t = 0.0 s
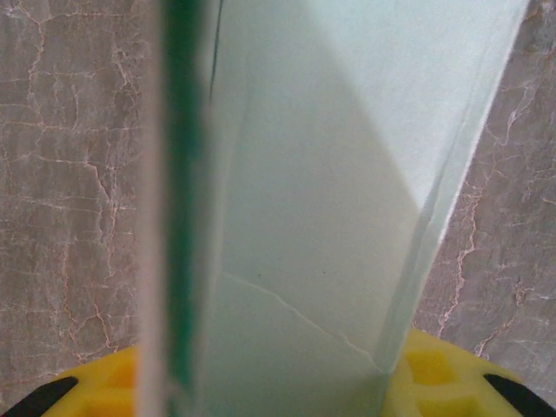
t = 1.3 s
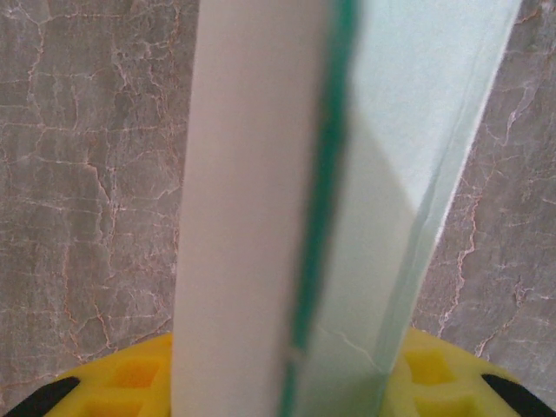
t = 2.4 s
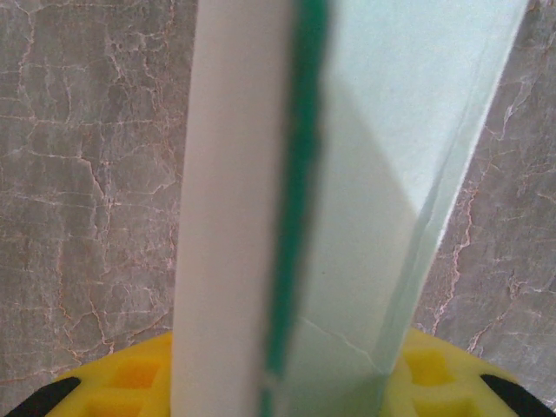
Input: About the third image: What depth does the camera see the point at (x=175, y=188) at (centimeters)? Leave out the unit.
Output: 15.4
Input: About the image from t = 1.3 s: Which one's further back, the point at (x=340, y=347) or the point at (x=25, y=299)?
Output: point at (x=25, y=299)
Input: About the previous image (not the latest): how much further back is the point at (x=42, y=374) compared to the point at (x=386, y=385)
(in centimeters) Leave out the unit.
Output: 11.5
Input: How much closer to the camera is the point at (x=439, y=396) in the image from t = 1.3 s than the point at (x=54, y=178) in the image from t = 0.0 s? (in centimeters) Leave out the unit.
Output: 9.2
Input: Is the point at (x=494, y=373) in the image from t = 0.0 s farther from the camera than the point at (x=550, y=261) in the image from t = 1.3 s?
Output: no
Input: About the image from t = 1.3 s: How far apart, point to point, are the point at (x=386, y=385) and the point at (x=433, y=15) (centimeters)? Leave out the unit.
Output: 6.4
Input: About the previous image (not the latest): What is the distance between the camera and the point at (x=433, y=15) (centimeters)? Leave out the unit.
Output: 4.9
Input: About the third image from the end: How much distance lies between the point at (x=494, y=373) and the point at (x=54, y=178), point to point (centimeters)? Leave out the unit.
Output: 17.2
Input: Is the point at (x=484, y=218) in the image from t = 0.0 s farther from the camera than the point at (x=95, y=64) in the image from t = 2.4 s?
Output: yes
